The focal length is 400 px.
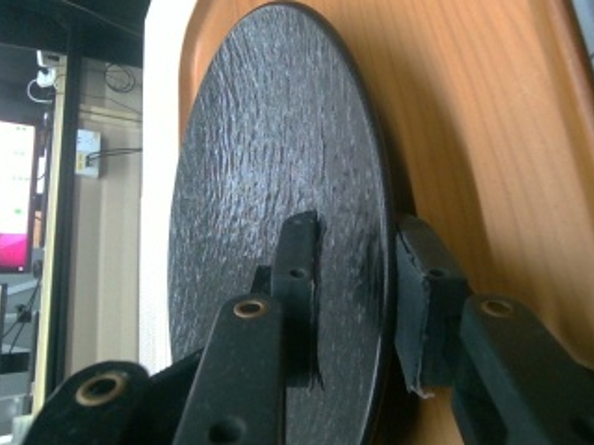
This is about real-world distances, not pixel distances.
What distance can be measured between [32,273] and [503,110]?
6.158ft

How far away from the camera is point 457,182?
10.7 cm

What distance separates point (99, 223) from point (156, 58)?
1113 mm

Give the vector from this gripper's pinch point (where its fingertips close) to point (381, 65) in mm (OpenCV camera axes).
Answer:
(12, -55, 8)

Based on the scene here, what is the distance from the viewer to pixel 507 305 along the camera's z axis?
0.07 m

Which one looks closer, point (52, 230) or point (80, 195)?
point (52, 230)

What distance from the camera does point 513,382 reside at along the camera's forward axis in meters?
0.05

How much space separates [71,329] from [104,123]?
2.485 ft

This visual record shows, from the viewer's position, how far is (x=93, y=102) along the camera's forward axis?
155.0 cm

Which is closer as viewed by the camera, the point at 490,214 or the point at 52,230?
the point at 490,214

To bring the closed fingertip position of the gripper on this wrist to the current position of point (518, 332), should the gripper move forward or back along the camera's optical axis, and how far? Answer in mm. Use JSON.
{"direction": "back", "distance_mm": 50}

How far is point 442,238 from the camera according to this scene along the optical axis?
92 millimetres

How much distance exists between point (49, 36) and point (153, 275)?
121.9 cm

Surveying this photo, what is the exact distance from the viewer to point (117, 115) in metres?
1.59

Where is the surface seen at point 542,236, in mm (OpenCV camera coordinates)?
(55, 3, 87)

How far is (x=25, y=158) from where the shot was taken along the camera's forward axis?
166.5cm

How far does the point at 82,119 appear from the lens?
1513mm

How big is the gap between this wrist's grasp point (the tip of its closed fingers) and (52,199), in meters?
1.30

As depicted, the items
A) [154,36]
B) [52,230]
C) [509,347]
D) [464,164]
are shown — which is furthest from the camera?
[52,230]

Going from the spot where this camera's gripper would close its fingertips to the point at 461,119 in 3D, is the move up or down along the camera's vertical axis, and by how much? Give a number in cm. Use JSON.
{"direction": "up", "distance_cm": 3.5}

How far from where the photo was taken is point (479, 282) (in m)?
0.09

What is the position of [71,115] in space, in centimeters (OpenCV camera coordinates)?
(-66.3, -31.5, 120.3)

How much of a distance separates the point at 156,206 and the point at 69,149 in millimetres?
911

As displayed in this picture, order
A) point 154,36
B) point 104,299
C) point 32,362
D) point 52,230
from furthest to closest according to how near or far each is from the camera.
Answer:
point 32,362, point 104,299, point 52,230, point 154,36

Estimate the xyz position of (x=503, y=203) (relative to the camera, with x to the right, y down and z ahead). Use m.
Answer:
(0.050, -0.005, 0.095)

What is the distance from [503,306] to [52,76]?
1.93 meters

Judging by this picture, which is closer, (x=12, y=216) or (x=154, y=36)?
(x=154, y=36)
